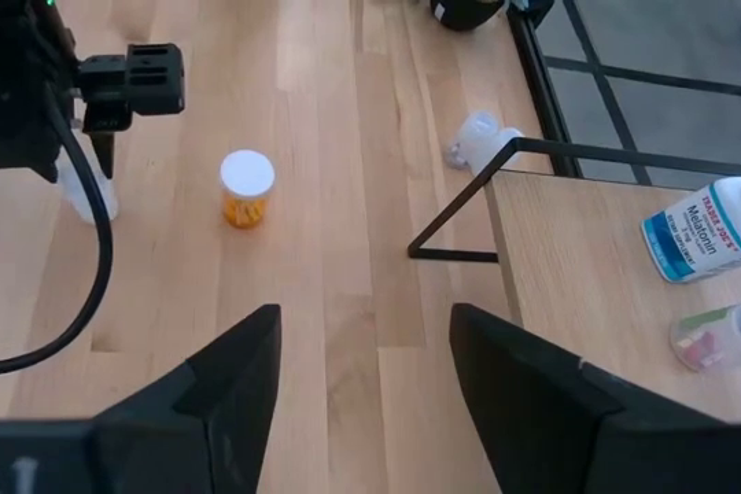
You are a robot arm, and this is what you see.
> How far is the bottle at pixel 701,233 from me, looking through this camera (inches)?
10.9
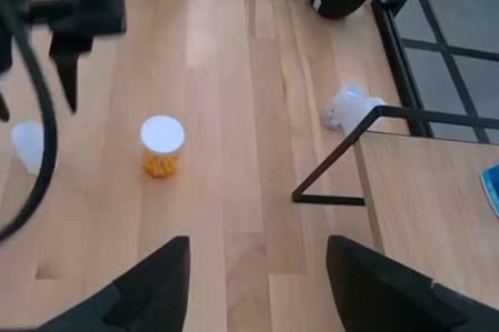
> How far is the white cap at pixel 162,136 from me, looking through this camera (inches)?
14.5
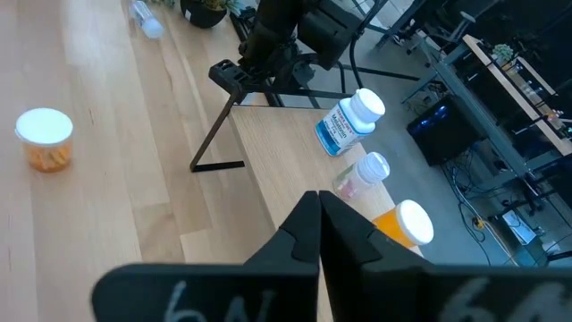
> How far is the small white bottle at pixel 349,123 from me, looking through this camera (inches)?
13.5
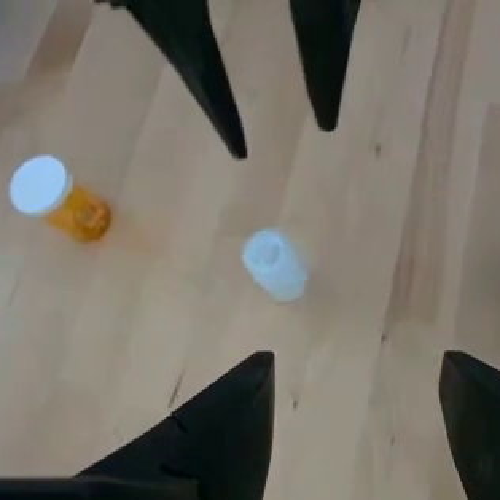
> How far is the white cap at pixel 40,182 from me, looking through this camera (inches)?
14.5
